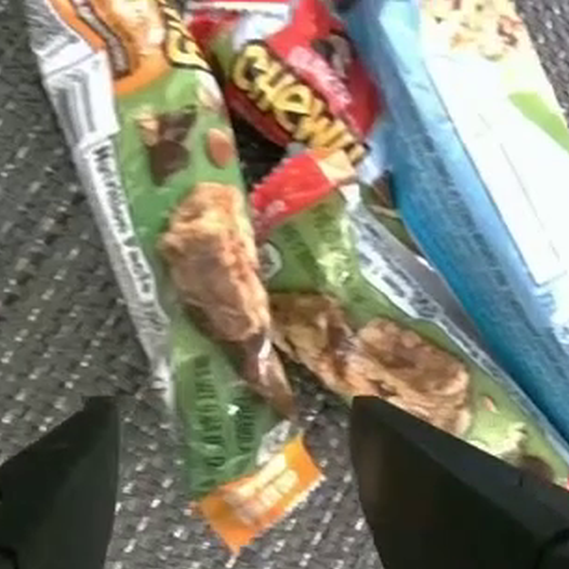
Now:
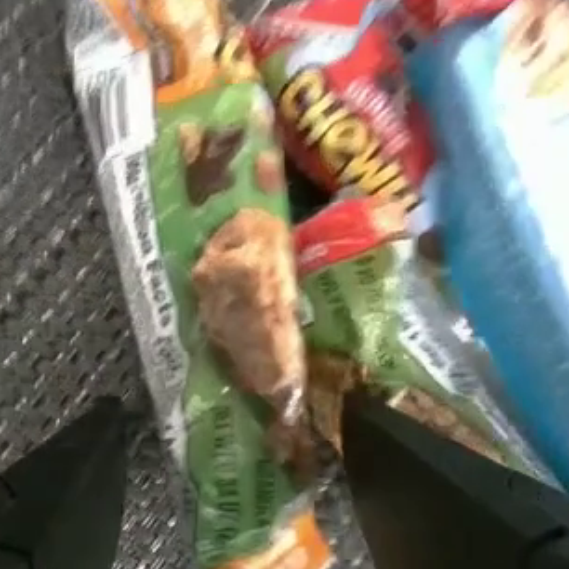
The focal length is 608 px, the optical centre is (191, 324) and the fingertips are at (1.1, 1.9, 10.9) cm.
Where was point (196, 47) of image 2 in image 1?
[144, 41]
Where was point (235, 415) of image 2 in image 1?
[212, 363]
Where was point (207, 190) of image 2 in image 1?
[167, 170]
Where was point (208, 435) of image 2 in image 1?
[191, 382]
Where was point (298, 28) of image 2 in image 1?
[237, 9]
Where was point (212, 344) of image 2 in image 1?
[187, 305]
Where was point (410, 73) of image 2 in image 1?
[349, 35]
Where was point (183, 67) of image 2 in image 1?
[135, 61]
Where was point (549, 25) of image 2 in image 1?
out of view
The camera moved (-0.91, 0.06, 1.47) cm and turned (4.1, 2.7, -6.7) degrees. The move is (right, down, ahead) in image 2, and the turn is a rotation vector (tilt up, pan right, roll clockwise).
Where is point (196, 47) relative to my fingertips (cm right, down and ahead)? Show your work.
Same point in image 1: (144, 41)
Lens distortion: small
With the camera's turn undone = (144, 41) rotated by (-4.1, -2.7, 6.7) degrees = (147, 86)
Disparity in x = 147 − 196 = -49 px
Pixels from centre = 147 − 191 = -44 px
Depth = (focal length × move right − pixels from centre × move ahead) ÷ disparity = (608 × (-0.91) − (-44) × 1.47) ÷ (-49) = (-553.28 − (-64.68)) ÷ (-49) = -488.6 ÷ (-49) = 10.0 cm
Right of the camera = (x − centre x) × depth ÷ focal length = (196 − 191) × 10.0 ÷ 608 = 0.1 cm
Down from the camera = (y − centre y) × depth ÷ focal length = (47 − 324) × 10.0 ÷ 608 = -4.6 cm
Offset = (right, down, depth) − fingertips = (0.1, -4.6, 10.0) − (1.1, 1.9, 10.9) = (-1.0, -6.5, -0.9) cm
Would closing now pinch that exact spot? no
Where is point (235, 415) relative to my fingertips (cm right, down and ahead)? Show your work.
Same point in image 1: (212, 363)
Lens distortion: small
With the camera's turn undone = (212, 363) rotated by (-4.1, -2.7, 6.7) degrees = (176, 407)
Disparity in x = 176 − 235 = -59 px
Pixels from centre = 176 − 191 = -15 px
Depth = (focal length × move right − pixels from centre × move ahead) ÷ disparity = (608 × (-0.91) − (-15) × 1.47) ÷ (-59) = (-553.28 − (-22.05)) ÷ (-59) = -531.23 ÷ (-59) = 9.0 cm
Right of the camera = (x − centre x) × depth ÷ focal length = (235 − 191) × 9.0 ÷ 608 = 0.7 cm
Down from the camera = (y − centre y) × depth ÷ focal length = (415 − 324) × 9.0 ÷ 608 = 1.3 cm
Offset = (right, down, depth) − fingertips = (0.7, 1.3, 9.0) − (1.1, 1.9, 10.9) = (-0.4, -0.6, -1.9) cm
Would closing now pinch that exact spot? maybe
